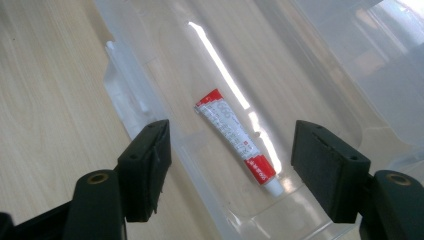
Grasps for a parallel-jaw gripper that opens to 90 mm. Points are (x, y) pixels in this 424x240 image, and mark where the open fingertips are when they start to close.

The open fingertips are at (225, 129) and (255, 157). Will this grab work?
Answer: No

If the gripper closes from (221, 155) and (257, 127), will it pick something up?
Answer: Yes

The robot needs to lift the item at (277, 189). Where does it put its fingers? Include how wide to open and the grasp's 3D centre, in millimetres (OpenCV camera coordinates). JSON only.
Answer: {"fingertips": [[225, 155], [255, 130]], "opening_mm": 44, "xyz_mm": [32, 26, 238]}

